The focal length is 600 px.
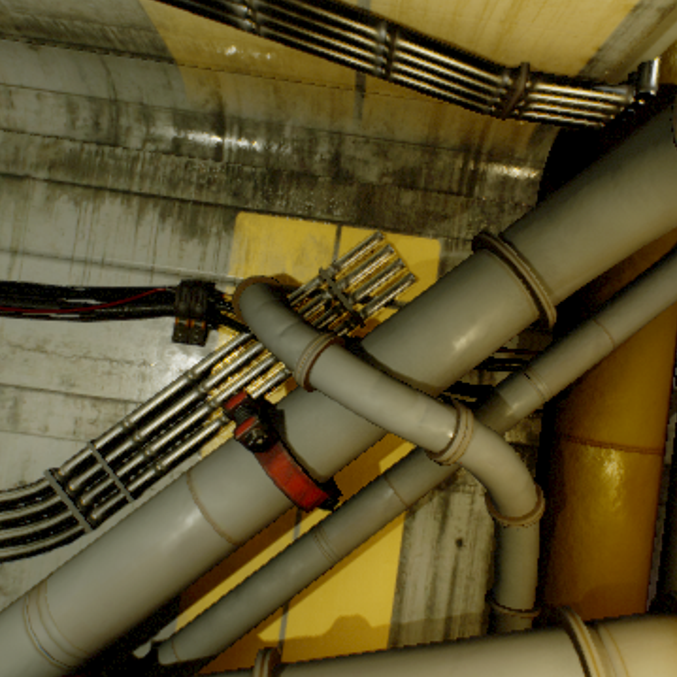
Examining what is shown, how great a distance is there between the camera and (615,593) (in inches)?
138

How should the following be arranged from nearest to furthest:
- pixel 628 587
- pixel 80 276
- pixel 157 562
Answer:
pixel 157 562, pixel 628 587, pixel 80 276

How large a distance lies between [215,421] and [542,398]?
1944mm

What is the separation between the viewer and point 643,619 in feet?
9.14

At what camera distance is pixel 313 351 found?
9.58ft

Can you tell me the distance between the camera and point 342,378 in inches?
114

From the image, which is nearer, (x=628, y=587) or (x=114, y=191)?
(x=628, y=587)

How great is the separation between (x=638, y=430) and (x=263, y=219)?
103 inches

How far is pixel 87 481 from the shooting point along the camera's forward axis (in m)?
3.75

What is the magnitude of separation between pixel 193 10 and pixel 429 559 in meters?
3.25

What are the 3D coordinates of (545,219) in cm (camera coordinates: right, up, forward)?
(107, 61, 305)

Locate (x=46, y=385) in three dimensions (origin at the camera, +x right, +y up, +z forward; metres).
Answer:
(-1.80, -0.29, 3.84)

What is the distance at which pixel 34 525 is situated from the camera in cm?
375

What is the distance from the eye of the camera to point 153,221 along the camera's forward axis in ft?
12.6

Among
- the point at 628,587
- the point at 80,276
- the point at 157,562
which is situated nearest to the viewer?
the point at 157,562

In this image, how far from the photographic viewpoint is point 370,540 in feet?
12.4

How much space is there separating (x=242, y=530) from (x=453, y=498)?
1380 mm

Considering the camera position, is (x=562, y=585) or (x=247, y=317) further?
(x=562, y=585)

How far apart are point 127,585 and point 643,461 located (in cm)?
293

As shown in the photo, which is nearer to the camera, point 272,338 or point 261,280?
point 272,338

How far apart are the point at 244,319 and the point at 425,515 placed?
5.45 feet

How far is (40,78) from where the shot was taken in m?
3.70

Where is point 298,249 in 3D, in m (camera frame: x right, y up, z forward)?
(-0.24, 0.56, 3.81)
